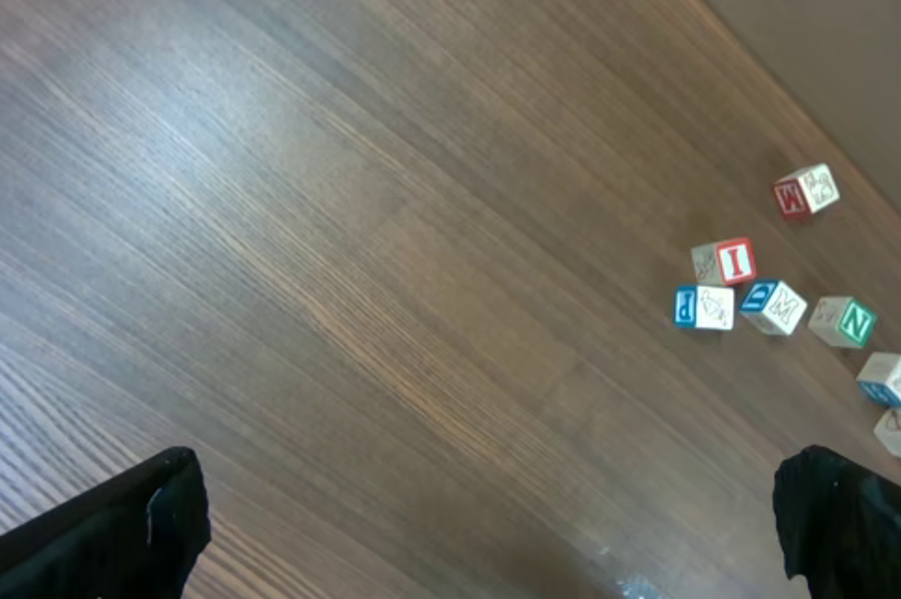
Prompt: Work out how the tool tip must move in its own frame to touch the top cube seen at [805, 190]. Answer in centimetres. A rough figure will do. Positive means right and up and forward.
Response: (23, -8, 37)

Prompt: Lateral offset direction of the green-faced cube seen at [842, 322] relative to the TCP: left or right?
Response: right

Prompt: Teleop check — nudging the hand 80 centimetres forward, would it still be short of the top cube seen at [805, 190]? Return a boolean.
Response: False

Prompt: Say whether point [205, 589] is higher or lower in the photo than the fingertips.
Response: Lower

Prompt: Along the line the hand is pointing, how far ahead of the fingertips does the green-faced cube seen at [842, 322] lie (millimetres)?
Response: 325

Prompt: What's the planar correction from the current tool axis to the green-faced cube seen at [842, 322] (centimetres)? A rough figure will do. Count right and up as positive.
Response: (26, -17)

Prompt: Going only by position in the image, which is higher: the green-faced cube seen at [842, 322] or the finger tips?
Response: The green-faced cube seen at [842, 322]

